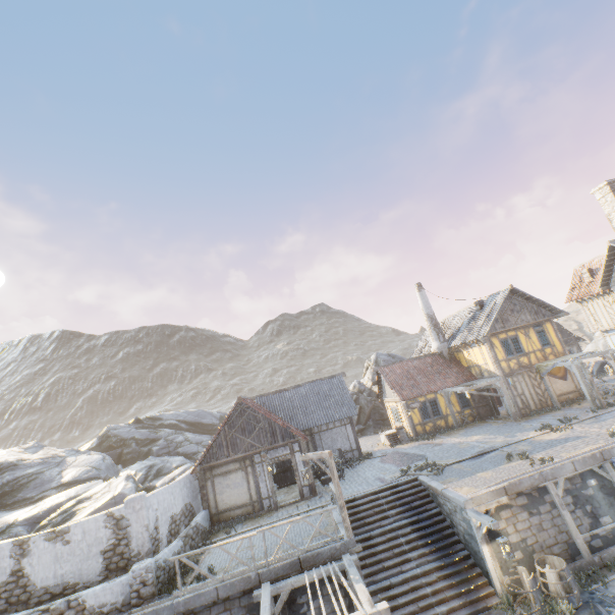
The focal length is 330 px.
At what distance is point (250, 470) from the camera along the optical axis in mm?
17636

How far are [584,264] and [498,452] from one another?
75.7 feet

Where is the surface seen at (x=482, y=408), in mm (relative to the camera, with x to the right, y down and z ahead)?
(13283, 7762, 25057)

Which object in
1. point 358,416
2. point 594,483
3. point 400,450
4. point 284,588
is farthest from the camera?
point 358,416

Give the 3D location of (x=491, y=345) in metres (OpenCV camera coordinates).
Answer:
(13.29, 2.81, 23.74)

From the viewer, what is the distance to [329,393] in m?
25.0

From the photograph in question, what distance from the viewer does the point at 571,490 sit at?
1321 cm

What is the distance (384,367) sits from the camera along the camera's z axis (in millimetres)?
27699

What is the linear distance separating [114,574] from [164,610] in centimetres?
262

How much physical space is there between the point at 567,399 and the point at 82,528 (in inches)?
1136

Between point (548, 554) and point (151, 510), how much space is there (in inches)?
597

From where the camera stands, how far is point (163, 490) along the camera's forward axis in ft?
47.0

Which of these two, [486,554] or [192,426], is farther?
[192,426]

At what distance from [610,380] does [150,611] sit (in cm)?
3452

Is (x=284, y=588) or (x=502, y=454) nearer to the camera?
(x=284, y=588)

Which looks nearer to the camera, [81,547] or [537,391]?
[81,547]

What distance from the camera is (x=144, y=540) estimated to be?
12.3 metres

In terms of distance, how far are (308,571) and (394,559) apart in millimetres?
4382

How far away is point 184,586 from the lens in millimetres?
11419

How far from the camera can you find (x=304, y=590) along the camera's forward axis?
37.3ft

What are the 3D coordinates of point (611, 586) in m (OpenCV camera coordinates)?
(10.16, 9.36, 11.15)

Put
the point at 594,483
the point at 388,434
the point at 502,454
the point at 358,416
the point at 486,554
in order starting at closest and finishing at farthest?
1. the point at 486,554
2. the point at 594,483
3. the point at 502,454
4. the point at 388,434
5. the point at 358,416

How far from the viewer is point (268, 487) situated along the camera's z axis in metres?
17.5
